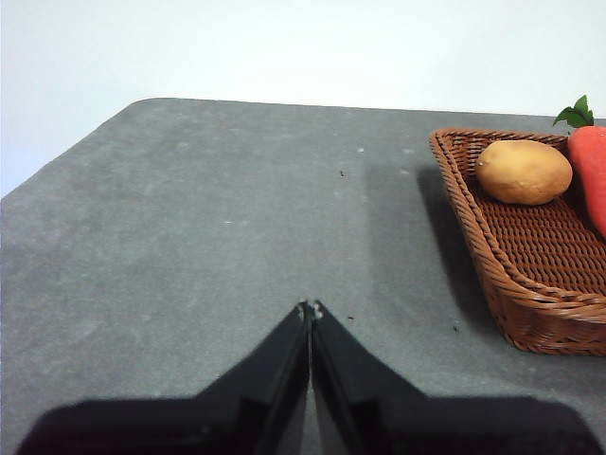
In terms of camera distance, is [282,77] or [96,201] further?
[282,77]

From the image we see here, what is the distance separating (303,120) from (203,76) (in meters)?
0.198

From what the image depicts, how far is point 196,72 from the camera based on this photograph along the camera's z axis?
71.6 cm

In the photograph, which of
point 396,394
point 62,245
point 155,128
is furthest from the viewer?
point 155,128

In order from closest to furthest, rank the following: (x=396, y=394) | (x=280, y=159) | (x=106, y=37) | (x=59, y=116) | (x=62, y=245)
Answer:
(x=396, y=394) → (x=62, y=245) → (x=280, y=159) → (x=106, y=37) → (x=59, y=116)

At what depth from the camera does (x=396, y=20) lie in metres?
0.665

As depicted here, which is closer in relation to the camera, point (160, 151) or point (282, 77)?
point (160, 151)

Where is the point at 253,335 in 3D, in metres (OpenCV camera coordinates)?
(-0.037, 0.070, 0.281)

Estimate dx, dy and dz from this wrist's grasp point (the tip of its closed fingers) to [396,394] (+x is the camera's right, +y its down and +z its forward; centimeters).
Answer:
(1.6, 0.3, -5.4)

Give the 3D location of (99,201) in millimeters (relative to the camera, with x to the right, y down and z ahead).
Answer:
(-206, -26, 423)

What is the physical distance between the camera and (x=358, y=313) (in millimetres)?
303

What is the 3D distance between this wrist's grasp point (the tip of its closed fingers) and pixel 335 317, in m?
0.171

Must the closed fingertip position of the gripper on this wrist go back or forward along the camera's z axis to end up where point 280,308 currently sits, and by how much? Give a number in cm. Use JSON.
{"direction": "forward", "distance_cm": 17.1}

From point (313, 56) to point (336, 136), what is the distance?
0.572 feet

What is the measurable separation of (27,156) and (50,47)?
21.6cm

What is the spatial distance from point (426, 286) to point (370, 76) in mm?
482

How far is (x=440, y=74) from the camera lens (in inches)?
27.87

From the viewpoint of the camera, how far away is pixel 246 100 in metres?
0.737

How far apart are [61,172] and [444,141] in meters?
0.414

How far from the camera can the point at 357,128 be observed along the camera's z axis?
0.641 m

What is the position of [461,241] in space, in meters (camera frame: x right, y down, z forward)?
(0.136, 0.012, 0.388)

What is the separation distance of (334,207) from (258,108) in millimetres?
343

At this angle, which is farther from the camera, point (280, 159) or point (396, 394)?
point (280, 159)

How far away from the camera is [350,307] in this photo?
0.307 metres

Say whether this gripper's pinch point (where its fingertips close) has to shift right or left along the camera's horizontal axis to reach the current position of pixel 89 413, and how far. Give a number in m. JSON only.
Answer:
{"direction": "left", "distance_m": 0.028}

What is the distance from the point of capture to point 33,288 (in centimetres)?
31.1

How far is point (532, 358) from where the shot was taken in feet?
0.901
